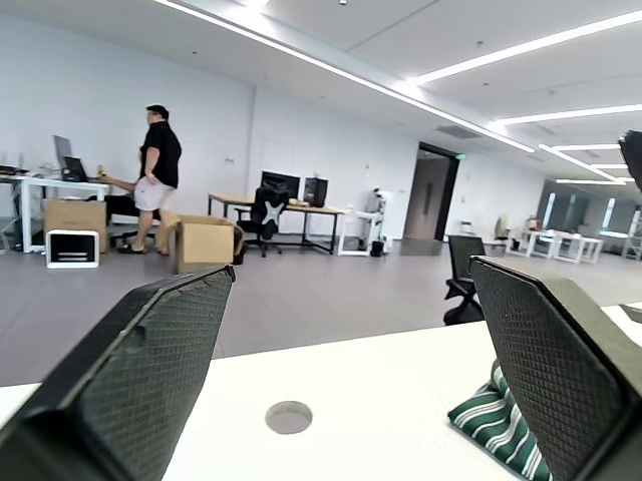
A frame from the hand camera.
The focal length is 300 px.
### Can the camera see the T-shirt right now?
Yes

